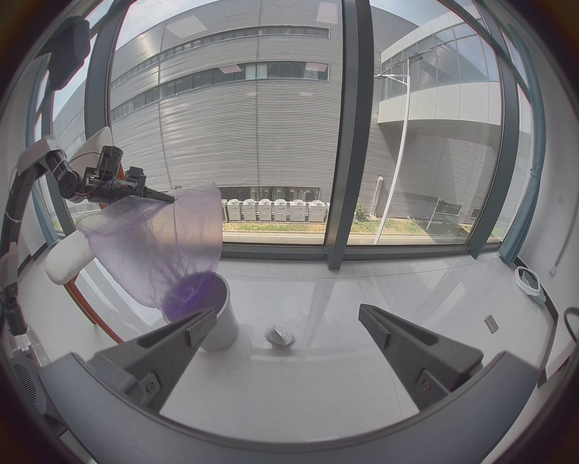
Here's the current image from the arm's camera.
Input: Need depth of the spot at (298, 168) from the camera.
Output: Roughly 0.735 m.
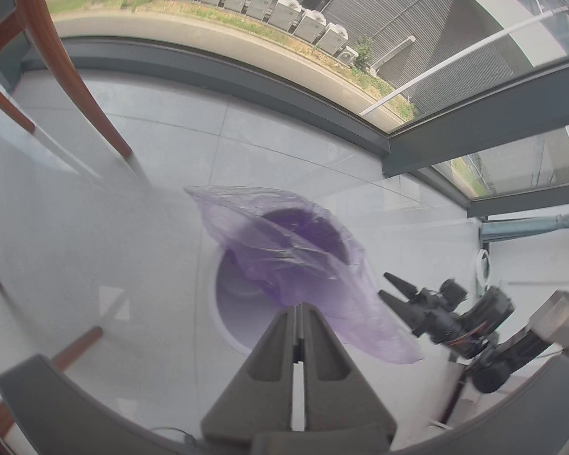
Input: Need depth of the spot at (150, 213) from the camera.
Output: Roughly 0.360 m.
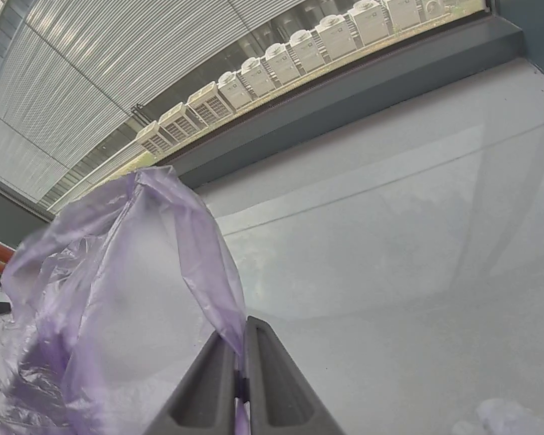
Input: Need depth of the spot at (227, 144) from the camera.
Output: Roughly 0.471 m.
